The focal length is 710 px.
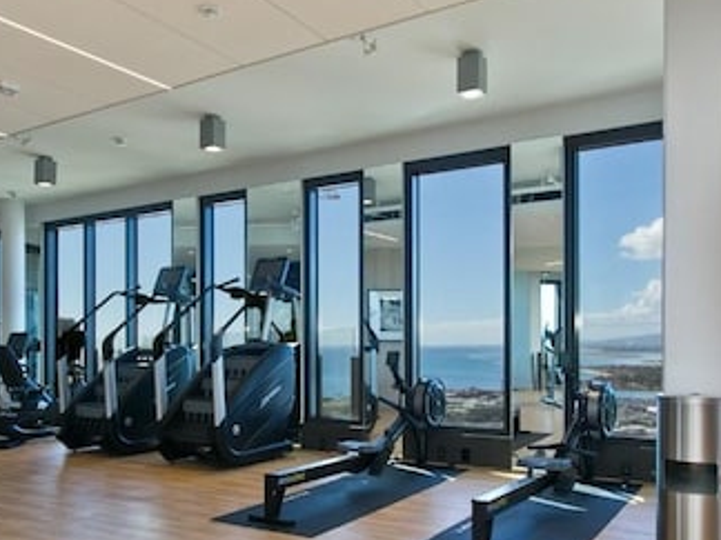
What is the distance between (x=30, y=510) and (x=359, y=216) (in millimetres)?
4632

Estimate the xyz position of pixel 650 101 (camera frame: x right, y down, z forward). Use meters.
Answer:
(2.51, -1.44, 6.38)

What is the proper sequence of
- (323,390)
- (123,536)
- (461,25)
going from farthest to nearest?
1. (323,390)
2. (461,25)
3. (123,536)

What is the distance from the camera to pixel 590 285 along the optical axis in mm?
6683

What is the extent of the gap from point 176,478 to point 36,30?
386 centimetres

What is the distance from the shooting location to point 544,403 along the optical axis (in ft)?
28.7

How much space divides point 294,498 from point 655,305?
13.8 feet

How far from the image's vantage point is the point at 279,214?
10.2m

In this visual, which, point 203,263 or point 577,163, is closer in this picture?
point 577,163

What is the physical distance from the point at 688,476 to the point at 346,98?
175 inches

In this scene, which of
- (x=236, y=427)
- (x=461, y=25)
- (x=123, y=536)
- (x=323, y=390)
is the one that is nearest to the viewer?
(x=123, y=536)

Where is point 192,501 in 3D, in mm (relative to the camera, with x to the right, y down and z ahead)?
(-1302, 1795, 5276)

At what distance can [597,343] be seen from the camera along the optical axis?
22.1 feet

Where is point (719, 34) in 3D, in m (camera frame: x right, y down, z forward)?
(1.97, -1.28, 4.08)

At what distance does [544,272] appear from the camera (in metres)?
13.5

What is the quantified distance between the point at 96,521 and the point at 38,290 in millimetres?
7924

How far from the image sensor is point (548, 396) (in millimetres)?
9470

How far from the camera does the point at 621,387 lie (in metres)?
7.10

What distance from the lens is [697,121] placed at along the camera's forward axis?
4029mm

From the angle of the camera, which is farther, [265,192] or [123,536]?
[265,192]

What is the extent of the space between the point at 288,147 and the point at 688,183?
16.6ft

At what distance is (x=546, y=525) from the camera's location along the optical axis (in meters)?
4.54
